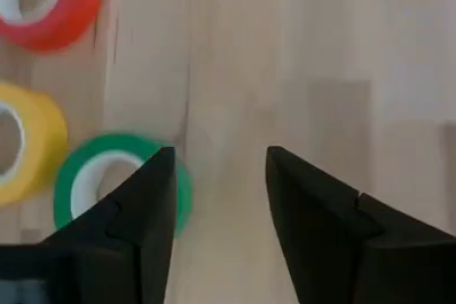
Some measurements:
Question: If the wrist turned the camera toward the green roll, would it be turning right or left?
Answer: Left

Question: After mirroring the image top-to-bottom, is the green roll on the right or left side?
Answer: Left

